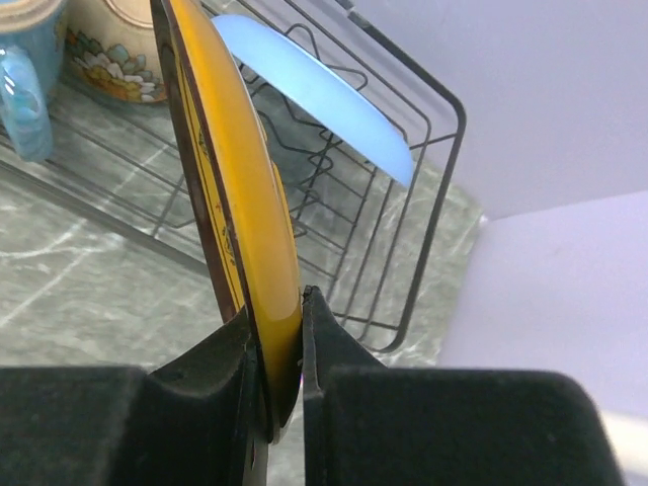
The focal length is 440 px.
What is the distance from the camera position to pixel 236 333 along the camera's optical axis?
0.099m

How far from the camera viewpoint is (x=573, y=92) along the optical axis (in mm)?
400

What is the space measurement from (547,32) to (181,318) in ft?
1.255

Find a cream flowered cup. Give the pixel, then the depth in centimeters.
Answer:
(111, 46), 28.7 centimeters

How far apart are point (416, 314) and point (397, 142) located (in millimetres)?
268

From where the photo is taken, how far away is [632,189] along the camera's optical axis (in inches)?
18.31

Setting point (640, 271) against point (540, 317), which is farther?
point (540, 317)

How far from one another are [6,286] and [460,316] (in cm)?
46.8

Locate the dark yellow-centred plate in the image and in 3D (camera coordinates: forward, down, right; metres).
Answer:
(238, 182), at (0.090, -0.012, -0.018)

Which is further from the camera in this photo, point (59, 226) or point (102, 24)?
point (59, 226)

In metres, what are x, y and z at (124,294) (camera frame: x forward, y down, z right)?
(0.342, 0.041, -0.159)

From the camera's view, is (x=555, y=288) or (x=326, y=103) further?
(x=555, y=288)

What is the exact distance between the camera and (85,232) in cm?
33.2

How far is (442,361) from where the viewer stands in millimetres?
524

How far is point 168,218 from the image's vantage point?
36.8 cm

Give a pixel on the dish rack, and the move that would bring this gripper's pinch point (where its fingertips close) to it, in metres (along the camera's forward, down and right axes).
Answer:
(395,233), offset (0.353, -0.029, 0.092)

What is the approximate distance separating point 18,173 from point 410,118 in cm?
36.8

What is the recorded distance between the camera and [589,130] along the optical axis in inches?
16.79

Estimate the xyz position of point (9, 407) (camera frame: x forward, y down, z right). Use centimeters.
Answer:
(3.1, 1.2, -2.3)

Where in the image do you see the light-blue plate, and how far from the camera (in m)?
(314, 91), 0.260 m

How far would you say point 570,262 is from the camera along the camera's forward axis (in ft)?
1.577
